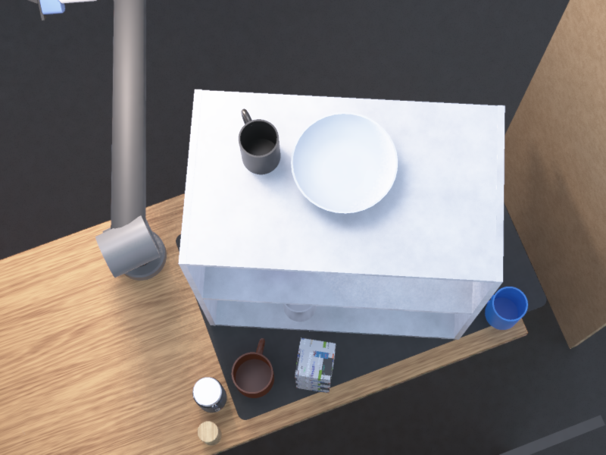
Q: what is the distance from camera to the jar @ (209, 394) minus the distance to the mug @ (258, 144)
Answer in metres. Digits only.
A: 0.33
Q: Tell me the distance between the camera and the surface at (139, 146). Answer in metres. Digits only.
A: 1.99
Q: What is the depth value of the cylinder @ (209, 433), in metres? Digits only.
A: 2.14
Q: Which is farther away in this picture, the surface at (369, 374) or the surface at (164, 192)?
A: surface at (164, 192)
Q: How far from the camera would you say the surface at (424, 317) is, in metres? Digits only.
A: 2.27
